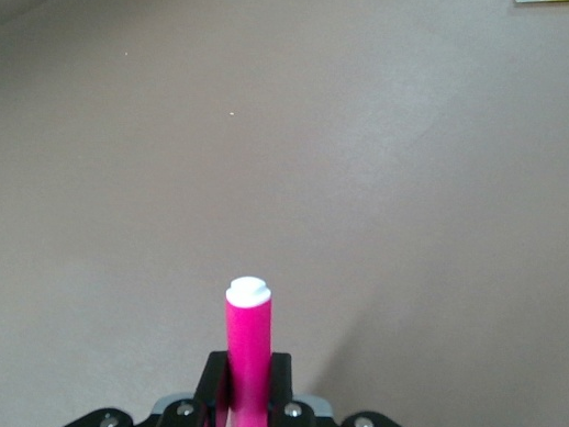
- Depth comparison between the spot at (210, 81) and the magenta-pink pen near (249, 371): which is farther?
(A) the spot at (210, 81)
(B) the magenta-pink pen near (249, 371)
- A
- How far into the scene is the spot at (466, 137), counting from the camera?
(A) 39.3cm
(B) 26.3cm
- A
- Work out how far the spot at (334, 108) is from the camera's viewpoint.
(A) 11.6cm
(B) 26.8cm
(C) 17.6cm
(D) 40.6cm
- D
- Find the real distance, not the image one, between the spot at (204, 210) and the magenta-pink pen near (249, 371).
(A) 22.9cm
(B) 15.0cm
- A
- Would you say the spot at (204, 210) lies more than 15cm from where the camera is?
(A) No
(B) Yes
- B
